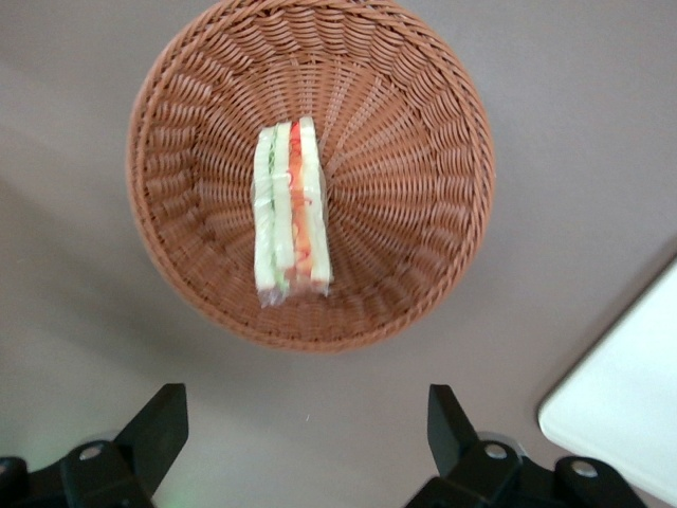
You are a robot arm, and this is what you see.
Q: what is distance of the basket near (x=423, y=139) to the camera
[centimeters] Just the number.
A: 35.2
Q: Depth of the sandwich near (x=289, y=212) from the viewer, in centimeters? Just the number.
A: 28.9
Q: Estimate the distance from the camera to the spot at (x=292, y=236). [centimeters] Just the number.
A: 28.0
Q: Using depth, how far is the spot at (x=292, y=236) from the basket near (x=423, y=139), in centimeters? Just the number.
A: 15.4
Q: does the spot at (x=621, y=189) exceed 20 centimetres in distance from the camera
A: yes
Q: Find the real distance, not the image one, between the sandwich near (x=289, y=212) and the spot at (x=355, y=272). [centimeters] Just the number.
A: 12.4
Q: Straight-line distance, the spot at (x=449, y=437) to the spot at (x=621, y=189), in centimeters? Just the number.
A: 34.9
